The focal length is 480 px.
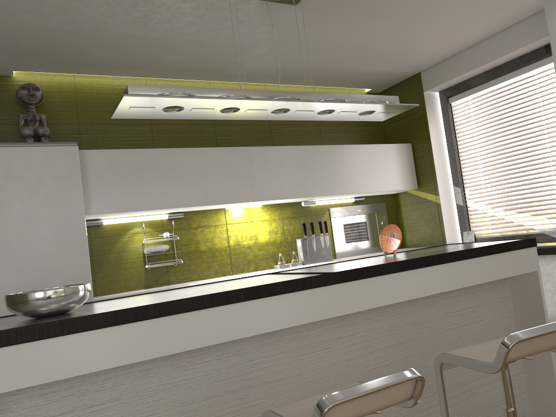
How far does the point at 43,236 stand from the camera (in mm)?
2856

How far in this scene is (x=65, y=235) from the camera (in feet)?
9.56

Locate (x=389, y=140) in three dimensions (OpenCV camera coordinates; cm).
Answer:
(111, -68, 482)

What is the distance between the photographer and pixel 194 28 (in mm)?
2956

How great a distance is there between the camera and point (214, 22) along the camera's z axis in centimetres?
291

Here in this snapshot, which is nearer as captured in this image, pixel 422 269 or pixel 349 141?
pixel 422 269

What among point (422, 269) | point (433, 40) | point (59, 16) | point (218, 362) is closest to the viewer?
point (218, 362)

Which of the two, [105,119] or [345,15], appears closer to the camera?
[345,15]

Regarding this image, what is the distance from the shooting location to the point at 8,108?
10.7 ft

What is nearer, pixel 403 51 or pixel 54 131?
pixel 54 131

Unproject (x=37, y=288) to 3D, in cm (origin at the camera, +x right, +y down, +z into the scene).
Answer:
(-140, 46, 281)

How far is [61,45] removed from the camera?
2952 millimetres

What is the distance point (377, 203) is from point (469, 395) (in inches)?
100

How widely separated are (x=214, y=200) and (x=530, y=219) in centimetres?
246

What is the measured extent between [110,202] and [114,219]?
322mm

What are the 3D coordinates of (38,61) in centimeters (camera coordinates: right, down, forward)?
(-156, -96, 314)

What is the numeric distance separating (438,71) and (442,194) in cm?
107

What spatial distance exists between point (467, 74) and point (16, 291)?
367 centimetres

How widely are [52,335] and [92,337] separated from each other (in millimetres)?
129

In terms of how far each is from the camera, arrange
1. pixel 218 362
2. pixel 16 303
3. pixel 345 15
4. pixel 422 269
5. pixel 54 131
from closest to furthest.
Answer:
1. pixel 16 303
2. pixel 218 362
3. pixel 422 269
4. pixel 345 15
5. pixel 54 131

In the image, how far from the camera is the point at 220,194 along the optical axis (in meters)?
3.57

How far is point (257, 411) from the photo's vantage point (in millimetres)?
2142

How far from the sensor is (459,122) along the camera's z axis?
12.2 m
